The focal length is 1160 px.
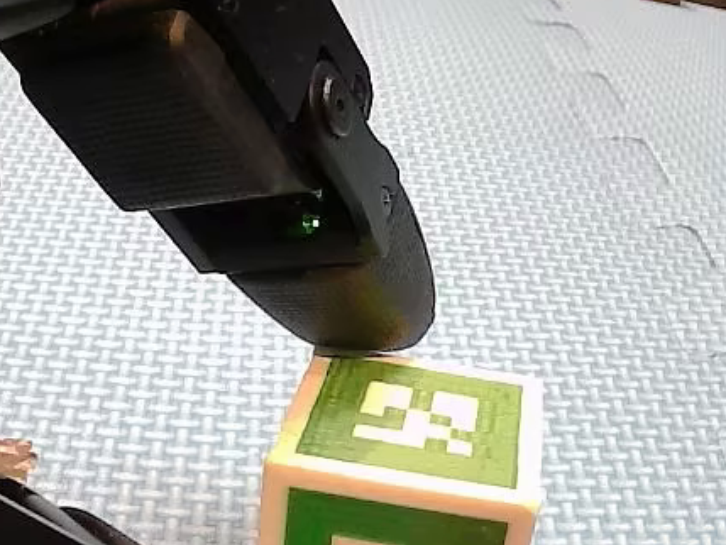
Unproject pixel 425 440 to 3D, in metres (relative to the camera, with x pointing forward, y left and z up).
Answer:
(0.146, -0.008, -0.021)

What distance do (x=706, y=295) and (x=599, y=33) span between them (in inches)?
8.00

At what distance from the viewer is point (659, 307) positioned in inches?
9.99

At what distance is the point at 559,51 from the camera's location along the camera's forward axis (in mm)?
408

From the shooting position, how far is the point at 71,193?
279 mm

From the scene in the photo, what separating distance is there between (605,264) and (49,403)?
0.440ft

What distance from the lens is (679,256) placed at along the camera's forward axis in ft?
0.909

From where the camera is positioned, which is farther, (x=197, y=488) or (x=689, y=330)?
(x=689, y=330)

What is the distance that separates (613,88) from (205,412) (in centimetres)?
22.5

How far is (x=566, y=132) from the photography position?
340mm

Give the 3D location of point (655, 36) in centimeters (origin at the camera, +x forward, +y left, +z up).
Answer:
(44.2, -12.0, 9.6)

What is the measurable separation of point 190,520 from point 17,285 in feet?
0.273

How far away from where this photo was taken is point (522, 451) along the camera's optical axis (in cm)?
14.6

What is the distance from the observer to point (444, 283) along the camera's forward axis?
0.254 m

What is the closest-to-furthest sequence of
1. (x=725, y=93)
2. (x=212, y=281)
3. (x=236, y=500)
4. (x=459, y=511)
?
(x=459, y=511)
(x=236, y=500)
(x=212, y=281)
(x=725, y=93)

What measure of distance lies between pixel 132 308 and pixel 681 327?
11.8 centimetres

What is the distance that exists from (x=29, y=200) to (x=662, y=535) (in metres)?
0.170

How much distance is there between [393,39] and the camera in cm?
40.2

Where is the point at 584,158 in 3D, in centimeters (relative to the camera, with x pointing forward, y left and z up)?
(32.4, -6.4, 3.3)

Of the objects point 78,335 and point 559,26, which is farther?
point 559,26

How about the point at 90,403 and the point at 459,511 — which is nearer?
the point at 459,511

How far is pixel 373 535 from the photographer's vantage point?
140 mm

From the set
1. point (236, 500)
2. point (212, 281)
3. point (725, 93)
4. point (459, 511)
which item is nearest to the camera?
point (459, 511)
